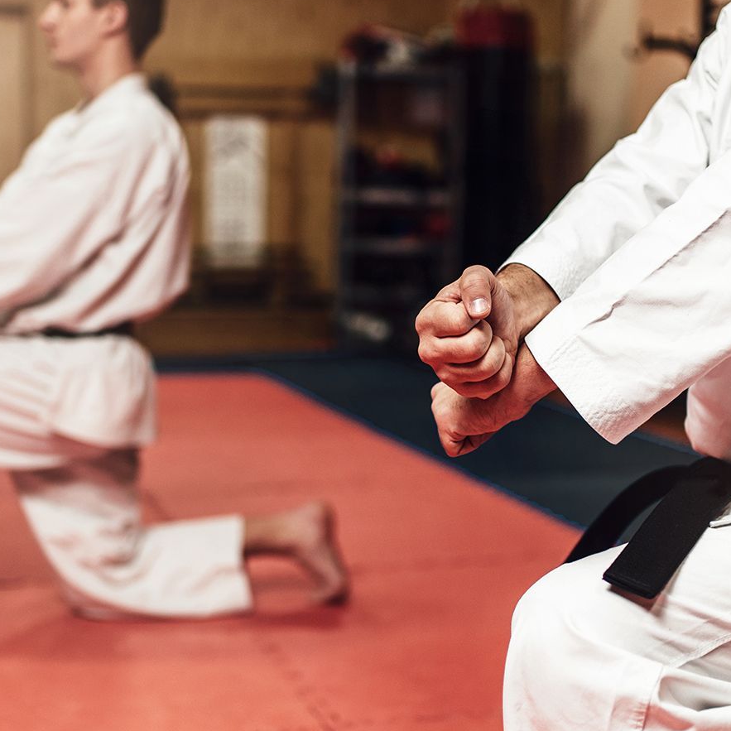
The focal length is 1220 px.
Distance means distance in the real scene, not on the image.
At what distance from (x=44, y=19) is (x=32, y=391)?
35.9 inches

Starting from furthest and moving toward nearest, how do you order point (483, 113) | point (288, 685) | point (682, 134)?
point (483, 113), point (288, 685), point (682, 134)

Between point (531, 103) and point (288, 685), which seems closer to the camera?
point (288, 685)

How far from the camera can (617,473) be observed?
169 inches

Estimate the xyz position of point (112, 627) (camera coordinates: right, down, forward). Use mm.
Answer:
(-585, 604, 2801)

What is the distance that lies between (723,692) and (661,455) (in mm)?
3352

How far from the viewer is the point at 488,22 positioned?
7904 millimetres

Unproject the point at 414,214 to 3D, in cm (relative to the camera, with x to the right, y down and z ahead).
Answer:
(34, -106, 857)

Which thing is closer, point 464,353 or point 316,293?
point 464,353

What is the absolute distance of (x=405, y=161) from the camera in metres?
8.38

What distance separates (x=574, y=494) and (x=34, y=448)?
6.55ft

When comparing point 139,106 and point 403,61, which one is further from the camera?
point 403,61

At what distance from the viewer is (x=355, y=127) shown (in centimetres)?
899

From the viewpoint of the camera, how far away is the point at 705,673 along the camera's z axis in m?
1.18

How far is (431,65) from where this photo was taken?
816 centimetres

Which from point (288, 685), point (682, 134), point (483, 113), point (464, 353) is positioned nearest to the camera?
point (464, 353)

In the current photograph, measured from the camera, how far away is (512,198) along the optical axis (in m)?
8.01

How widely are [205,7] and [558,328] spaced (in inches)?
312

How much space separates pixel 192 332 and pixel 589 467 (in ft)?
15.3

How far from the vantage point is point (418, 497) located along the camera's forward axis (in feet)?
13.5

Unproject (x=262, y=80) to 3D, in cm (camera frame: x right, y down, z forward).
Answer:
(-73, -202, 868)

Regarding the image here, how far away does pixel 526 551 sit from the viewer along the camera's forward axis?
11.3 feet

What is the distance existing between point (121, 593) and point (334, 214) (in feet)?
21.0
